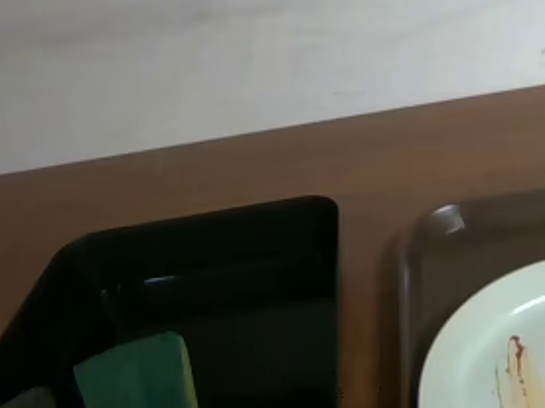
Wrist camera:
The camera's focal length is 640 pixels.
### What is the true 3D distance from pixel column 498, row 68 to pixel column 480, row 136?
approximately 4.0 inches

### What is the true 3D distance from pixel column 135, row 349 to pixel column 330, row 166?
approximately 9.9 inches

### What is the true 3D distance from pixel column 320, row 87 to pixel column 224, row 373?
approximately 13.0 inches

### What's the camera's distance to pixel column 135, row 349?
approximately 13.4 inches

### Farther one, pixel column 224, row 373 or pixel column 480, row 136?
pixel column 480, row 136

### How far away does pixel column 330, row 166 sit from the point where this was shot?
approximately 21.1 inches

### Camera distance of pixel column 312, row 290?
approximately 15.7 inches

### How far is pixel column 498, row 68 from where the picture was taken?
approximately 22.6 inches

